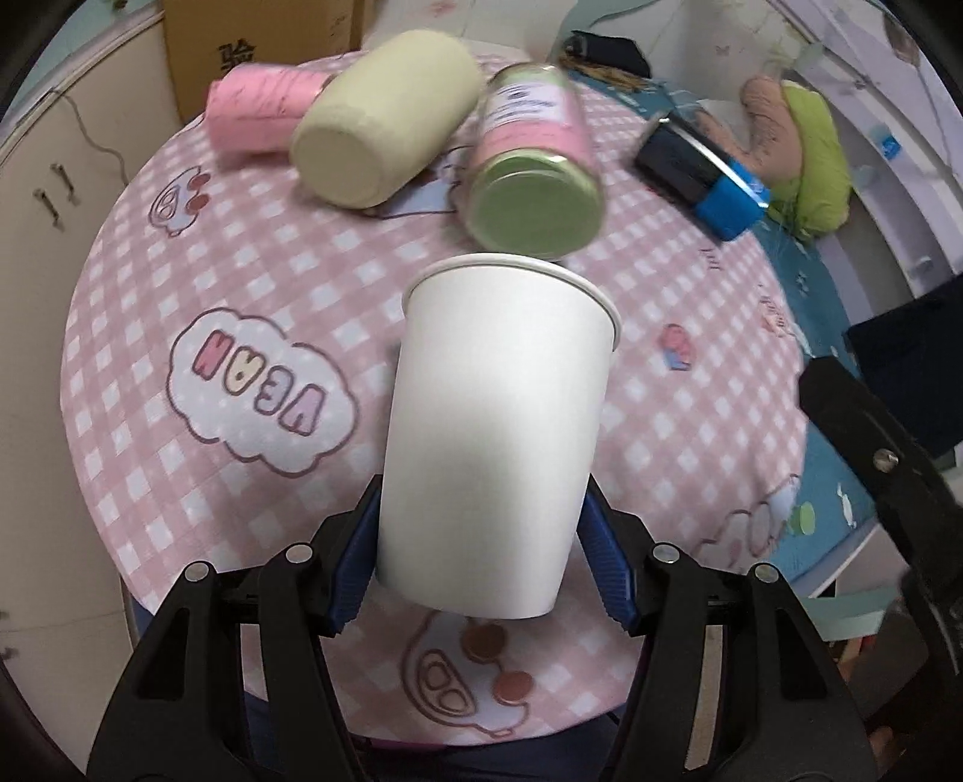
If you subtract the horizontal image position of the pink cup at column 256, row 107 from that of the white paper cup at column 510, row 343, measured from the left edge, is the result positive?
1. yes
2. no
1. yes
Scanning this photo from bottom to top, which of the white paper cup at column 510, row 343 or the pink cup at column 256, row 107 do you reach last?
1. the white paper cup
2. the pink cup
2. the pink cup
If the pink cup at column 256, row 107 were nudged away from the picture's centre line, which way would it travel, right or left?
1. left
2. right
1. left
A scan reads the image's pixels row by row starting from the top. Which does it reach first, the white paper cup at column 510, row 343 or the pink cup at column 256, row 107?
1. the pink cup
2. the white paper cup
1. the pink cup
